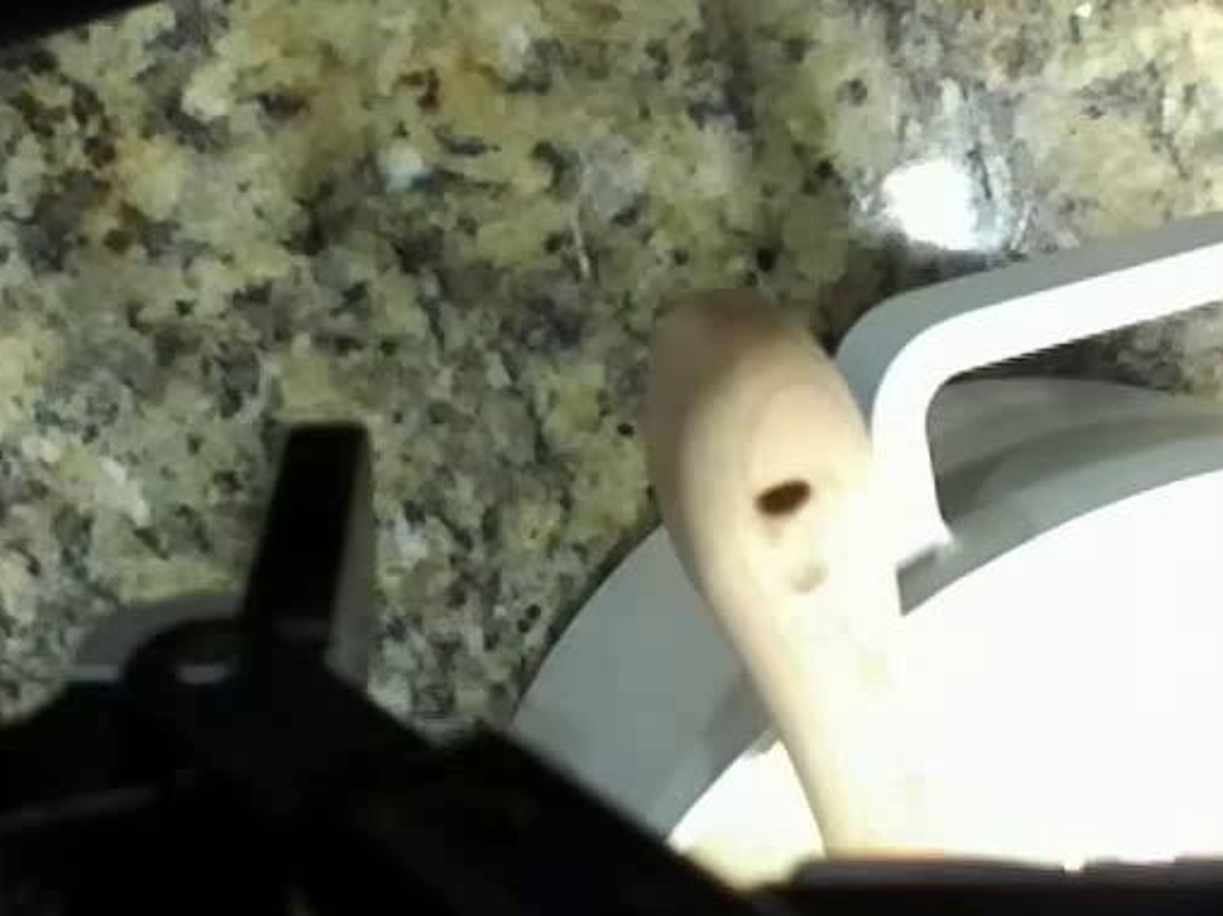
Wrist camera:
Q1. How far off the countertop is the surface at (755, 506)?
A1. Its height is 0.162 metres.

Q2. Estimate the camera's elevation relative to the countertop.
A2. The camera is at 0.317 metres.

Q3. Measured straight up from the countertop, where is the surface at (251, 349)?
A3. It's 0.000 metres up.

